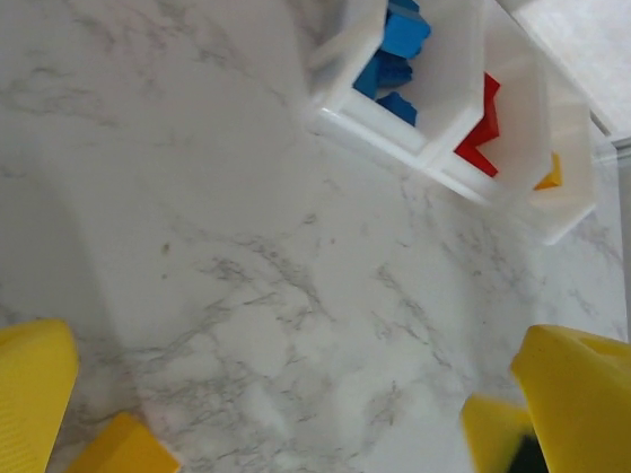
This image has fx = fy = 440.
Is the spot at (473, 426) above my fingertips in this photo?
no
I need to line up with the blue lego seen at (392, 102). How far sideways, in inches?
3in right
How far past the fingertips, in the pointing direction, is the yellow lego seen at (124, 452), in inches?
2in
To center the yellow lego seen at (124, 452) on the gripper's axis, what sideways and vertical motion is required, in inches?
3in left, then 5in down
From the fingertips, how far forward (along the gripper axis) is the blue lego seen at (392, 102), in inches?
12in
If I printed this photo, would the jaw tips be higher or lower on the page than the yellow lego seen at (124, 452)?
higher
